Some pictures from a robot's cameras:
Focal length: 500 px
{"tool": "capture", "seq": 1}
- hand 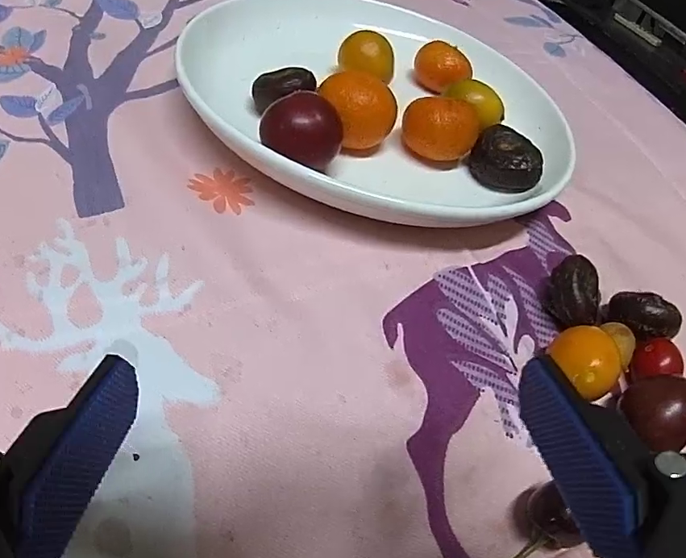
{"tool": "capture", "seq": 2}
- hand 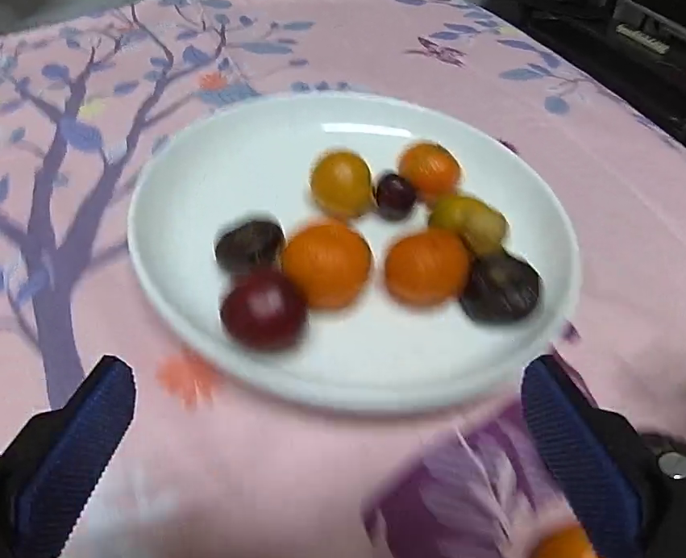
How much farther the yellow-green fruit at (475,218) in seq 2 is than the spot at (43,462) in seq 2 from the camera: one hundred seventy-one millimetres.
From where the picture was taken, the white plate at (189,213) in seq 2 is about two hundred eighty millimetres away.
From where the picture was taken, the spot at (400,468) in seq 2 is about two hundred three millimetres away.
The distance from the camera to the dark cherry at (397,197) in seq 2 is two hundred ninety millimetres.
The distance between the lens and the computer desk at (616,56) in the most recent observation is nine hundred thirty-eight millimetres.
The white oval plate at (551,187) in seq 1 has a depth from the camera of two hundred forty-four millimetres.
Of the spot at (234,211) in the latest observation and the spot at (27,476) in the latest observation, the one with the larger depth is the spot at (234,211) in the latest observation.
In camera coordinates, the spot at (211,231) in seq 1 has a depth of two hundred fourteen millimetres.
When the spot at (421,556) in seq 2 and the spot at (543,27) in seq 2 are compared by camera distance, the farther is the spot at (543,27) in seq 2.
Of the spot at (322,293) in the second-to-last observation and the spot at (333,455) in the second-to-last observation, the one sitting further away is the spot at (322,293) in the second-to-last observation.
